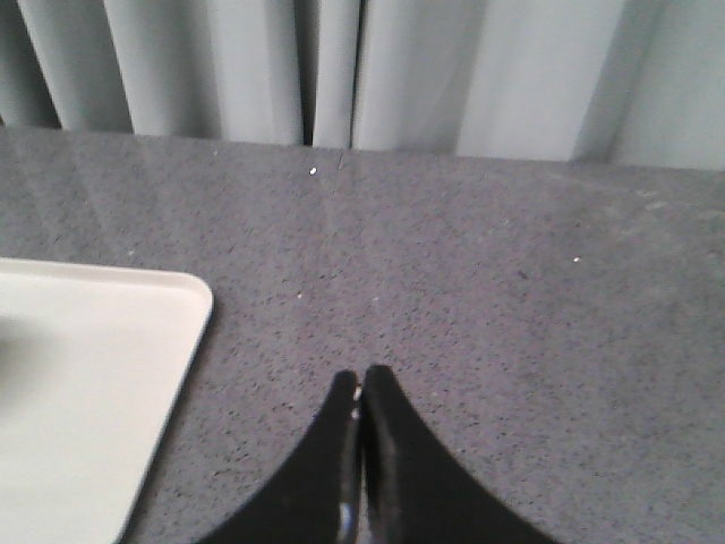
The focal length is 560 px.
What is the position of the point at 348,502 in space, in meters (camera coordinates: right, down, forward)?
(-0.001, 0.030, 0.069)

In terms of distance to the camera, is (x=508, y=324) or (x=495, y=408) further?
(x=508, y=324)

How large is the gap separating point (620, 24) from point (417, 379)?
14.66 inches

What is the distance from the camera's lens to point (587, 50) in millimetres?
519

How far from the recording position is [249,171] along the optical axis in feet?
1.828

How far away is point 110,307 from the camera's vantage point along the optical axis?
0.405 meters

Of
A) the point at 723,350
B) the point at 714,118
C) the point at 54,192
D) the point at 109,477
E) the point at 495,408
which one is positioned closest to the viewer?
the point at 109,477

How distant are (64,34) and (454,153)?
42.7 centimetres

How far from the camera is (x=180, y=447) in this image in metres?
0.328

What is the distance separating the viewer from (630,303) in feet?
1.412

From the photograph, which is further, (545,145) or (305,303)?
(545,145)

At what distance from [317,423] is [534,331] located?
34.4 centimetres

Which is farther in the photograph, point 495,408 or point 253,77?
point 253,77

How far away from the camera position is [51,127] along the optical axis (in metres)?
0.649

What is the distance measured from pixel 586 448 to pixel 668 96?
403mm

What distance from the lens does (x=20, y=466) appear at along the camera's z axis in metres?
0.313

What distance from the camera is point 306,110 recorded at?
1.967 ft

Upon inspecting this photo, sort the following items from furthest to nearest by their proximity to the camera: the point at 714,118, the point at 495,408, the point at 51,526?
the point at 714,118
the point at 495,408
the point at 51,526

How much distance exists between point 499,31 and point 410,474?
1.780 ft

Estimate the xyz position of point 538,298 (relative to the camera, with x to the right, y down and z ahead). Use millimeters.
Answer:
(138, 31, 431)

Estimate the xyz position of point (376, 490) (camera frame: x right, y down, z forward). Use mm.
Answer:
(3, 34, 81)

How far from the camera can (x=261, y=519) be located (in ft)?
0.213

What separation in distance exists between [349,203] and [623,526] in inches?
12.97
